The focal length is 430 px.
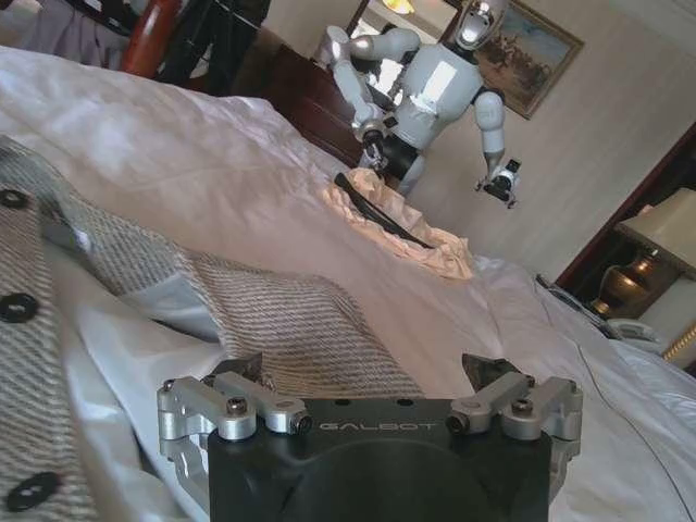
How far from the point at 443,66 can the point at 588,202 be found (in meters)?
2.285

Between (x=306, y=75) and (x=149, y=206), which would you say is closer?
(x=149, y=206)

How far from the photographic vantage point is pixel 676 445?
68.6 cm

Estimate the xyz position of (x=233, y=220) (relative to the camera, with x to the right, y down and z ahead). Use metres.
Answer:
(-0.168, -0.068, 0.651)

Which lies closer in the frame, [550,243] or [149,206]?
[149,206]

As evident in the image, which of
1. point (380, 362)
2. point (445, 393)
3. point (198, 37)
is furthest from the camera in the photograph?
point (198, 37)

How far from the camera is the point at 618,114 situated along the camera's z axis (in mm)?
3106

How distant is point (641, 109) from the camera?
120.70 inches

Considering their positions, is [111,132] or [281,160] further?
[281,160]

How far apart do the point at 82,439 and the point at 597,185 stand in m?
3.745

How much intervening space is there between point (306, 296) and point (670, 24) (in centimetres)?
382.5

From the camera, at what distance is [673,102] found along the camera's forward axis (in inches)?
118.64

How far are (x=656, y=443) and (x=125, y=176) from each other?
34.11 inches

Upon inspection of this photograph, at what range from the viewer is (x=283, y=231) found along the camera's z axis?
28.33 inches

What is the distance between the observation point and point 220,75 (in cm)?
224.9

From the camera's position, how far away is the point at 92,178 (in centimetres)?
52.8

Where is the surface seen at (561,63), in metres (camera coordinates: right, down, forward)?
(1.595, -1.470, 3.086)

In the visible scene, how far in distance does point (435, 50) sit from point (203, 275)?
1.604 metres

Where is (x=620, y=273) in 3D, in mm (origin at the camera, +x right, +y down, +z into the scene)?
(1421, 46, 2169)

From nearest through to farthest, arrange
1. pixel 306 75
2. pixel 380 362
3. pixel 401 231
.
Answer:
pixel 380 362
pixel 401 231
pixel 306 75

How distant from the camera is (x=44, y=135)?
0.559m

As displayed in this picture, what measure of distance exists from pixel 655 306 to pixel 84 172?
2.632m

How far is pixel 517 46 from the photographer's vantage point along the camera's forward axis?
3118mm
